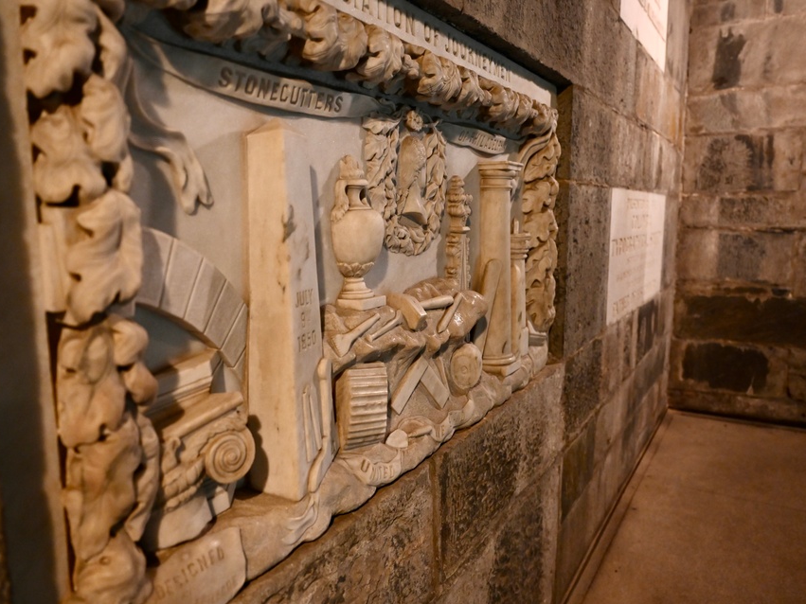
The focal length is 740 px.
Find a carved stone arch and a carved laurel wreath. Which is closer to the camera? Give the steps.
Carved stone arch: pixel (192, 295), depth ≈ 127.4 cm
Carved laurel wreath: pixel (388, 190), depth ≈ 177.6 cm
Depths: 127.4 < 177.6
Closer to the camera: carved stone arch
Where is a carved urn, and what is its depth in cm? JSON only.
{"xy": [355, 237], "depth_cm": 158.0}
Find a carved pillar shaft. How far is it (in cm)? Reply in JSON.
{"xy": [500, 253], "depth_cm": 223.7}
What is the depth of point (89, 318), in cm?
106.0
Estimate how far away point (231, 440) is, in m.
1.29
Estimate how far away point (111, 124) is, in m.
1.05
